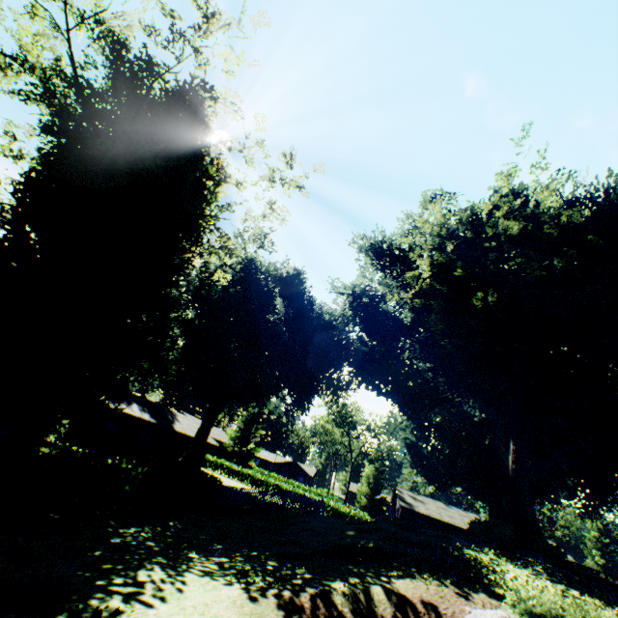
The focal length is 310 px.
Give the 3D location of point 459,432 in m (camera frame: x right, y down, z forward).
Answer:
(18.44, 15.12, 37.94)

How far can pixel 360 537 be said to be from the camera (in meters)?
16.5

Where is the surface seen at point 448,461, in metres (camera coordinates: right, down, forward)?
(15.37, 16.75, 34.03)

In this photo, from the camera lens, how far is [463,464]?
35625 millimetres

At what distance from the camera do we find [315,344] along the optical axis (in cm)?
3422

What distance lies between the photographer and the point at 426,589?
999cm

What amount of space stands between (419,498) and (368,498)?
75.7 ft

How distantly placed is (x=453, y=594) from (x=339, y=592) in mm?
4207

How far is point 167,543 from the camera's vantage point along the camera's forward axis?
11.3 metres

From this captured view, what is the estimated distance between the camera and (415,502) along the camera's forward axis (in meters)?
43.5

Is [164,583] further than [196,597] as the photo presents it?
Yes

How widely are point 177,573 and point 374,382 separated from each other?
21644mm

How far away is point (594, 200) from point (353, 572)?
28082 mm

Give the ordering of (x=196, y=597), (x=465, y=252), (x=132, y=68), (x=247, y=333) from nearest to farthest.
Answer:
(x=196, y=597), (x=132, y=68), (x=465, y=252), (x=247, y=333)

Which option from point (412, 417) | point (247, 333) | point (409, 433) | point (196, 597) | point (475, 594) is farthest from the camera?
point (409, 433)

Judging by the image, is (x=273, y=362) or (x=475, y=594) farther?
(x=273, y=362)

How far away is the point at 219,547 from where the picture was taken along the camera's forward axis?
12.4m

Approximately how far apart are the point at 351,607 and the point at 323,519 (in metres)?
15.9

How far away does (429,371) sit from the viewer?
23.4 m

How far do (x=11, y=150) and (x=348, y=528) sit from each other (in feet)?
86.5

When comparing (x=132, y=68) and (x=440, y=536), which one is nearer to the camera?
(x=132, y=68)

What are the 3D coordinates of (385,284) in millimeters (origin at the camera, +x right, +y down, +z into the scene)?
(7581, -2432, 30516)

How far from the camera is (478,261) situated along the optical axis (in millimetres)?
25062
